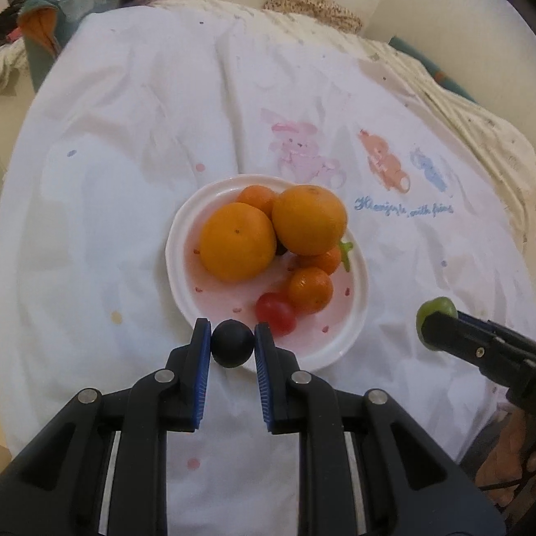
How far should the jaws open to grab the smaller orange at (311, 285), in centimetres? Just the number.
4.0
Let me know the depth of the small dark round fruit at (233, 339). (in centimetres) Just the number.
11.7
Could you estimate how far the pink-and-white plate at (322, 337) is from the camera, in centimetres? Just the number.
21.1
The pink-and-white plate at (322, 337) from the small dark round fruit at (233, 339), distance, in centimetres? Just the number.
12.7
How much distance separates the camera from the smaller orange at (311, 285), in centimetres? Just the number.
20.2
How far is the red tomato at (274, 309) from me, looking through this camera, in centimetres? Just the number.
19.6
